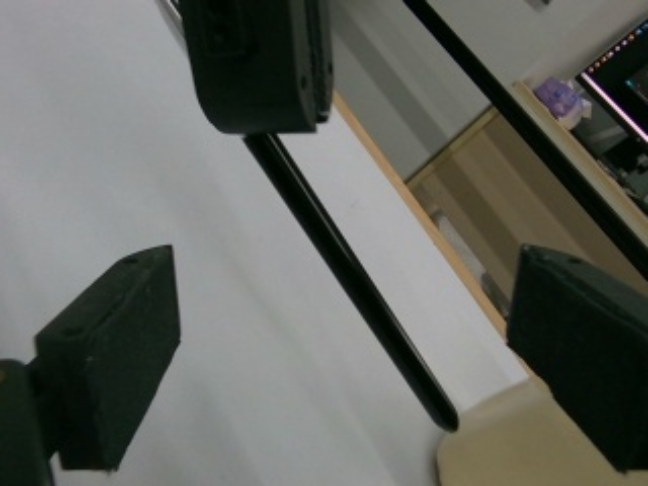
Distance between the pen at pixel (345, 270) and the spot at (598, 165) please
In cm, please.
Approx. 144.6 centimeters.
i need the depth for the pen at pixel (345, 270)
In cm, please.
Approx. 11.1 centimeters.
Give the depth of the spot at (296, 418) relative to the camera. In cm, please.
Approx. 19.0 centimeters.
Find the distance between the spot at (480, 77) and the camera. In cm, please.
Approx. 105.2 centimeters.
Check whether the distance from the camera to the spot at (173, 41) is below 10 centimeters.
No.
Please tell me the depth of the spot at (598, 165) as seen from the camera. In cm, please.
Approx. 130.0 centimeters.
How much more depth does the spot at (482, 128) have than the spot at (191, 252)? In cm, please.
Approx. 116.2 centimeters.
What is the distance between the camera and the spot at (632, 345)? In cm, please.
Approx. 6.9 centimeters.
